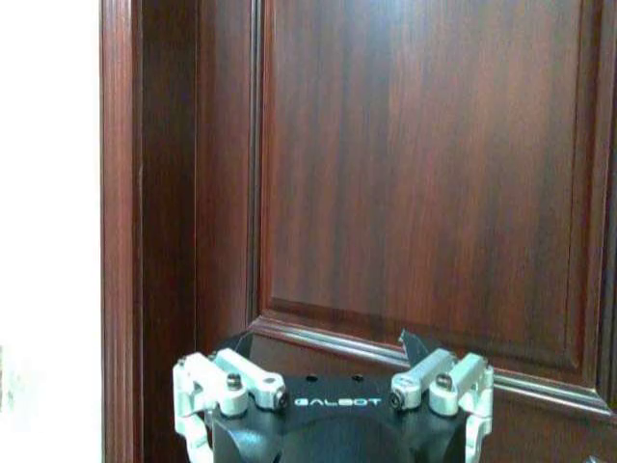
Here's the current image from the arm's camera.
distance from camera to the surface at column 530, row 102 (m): 0.318
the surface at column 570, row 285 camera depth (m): 0.304
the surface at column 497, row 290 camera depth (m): 0.334
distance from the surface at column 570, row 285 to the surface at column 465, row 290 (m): 0.093
